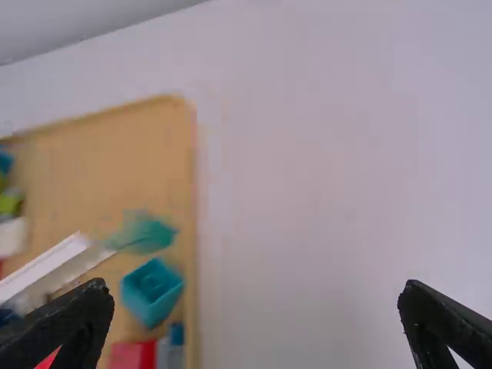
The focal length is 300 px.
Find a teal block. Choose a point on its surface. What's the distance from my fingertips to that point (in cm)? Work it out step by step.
Where the fingertips would meet: at (254, 296), depth ~ 9.5 cm
Teal block: at (153, 292), depth ~ 20.4 cm
Ahead = object depth - fingertip depth = 20.4 - 9.5 = 10.9 cm
Right of the fingertips ~ -6.8 cm
Down from the fingertips ~ 3.7 cm
Straight-line distance = sqrt(ahead**2 + right**2 + down**2) = sqrt(10.9**2 + (-6.8)**2 + 3.7**2) = 13.4 cm
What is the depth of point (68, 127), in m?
0.315
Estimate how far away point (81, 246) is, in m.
0.212
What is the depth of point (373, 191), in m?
0.214
